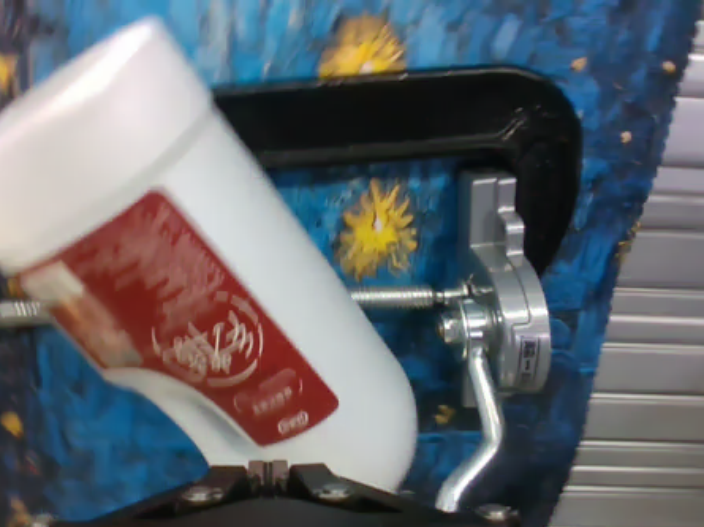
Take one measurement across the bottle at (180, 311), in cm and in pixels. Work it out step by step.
Physical size ~ 11.3 cm
Opposite edges: (98, 369), (301, 227)
Size in pixels = sqrt((301 - 98)**2 + (369 - 227)**2) = 248 px
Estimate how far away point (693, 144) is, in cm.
39.5
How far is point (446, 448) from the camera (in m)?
0.478
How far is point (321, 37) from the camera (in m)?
0.358
